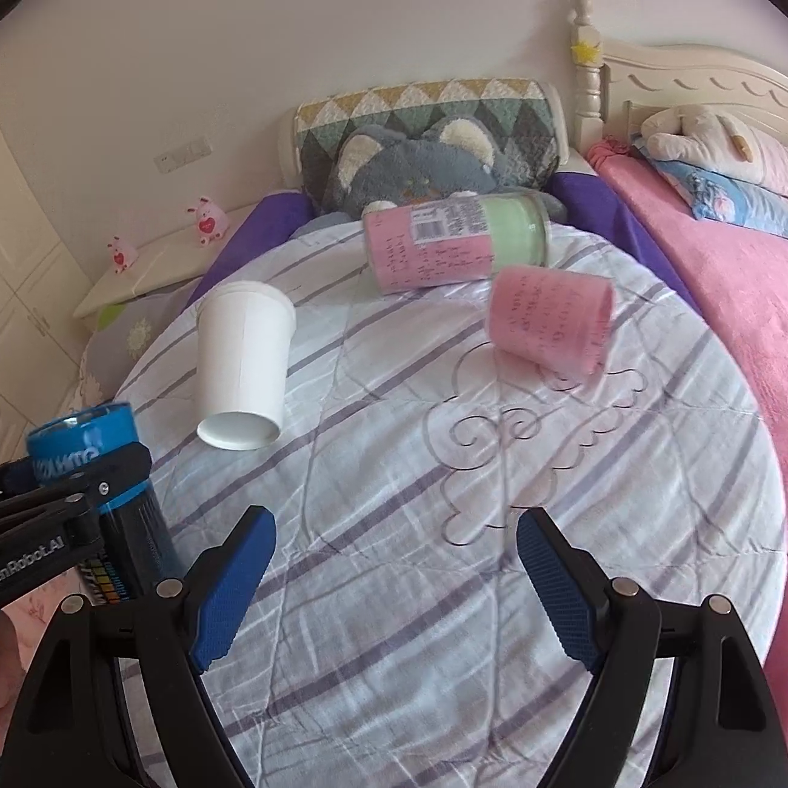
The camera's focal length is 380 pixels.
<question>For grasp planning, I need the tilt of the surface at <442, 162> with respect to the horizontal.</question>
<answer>approx. 51°</answer>
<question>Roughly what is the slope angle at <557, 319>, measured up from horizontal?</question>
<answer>approx. 50°</answer>
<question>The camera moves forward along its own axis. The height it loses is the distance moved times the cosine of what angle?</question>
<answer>approx. 38°</answer>
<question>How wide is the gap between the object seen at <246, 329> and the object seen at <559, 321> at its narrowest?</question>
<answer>approx. 123 millimetres</answer>
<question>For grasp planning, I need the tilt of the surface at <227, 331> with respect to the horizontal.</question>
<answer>approx. 17°</answer>
